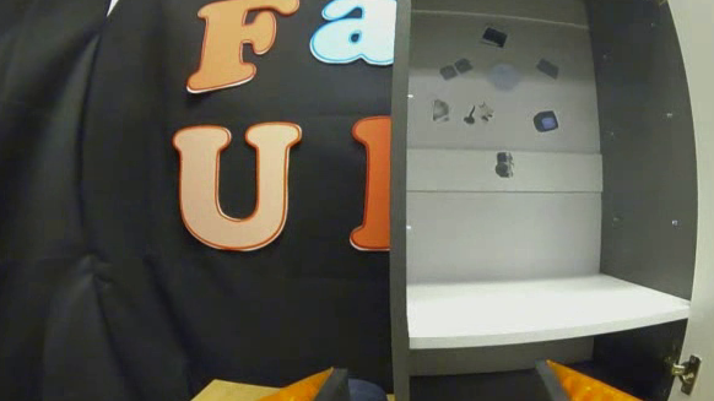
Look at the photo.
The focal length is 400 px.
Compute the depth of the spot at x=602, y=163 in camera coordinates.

58.4 cm

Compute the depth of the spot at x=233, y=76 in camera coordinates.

82.8 cm

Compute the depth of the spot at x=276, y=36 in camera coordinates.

81.9 cm

